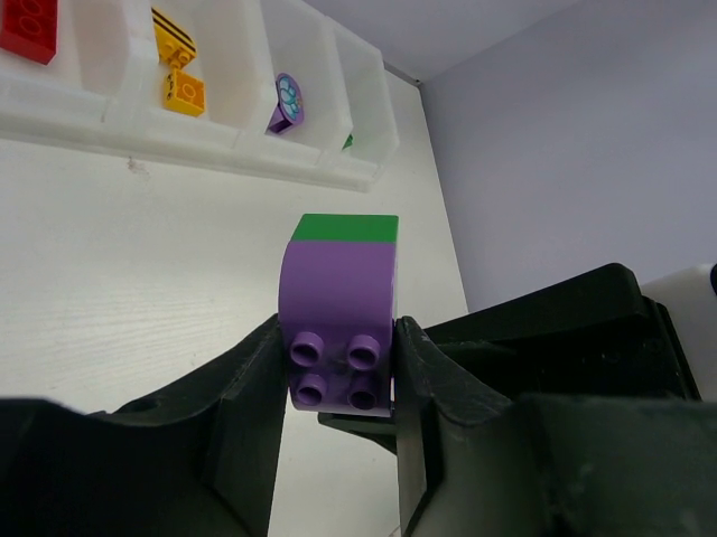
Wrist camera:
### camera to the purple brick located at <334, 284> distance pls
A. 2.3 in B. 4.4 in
B

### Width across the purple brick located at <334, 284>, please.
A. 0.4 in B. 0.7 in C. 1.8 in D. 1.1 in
D

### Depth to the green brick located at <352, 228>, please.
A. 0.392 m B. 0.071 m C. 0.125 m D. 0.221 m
C

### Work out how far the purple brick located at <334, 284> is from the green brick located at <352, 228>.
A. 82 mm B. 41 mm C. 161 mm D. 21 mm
D

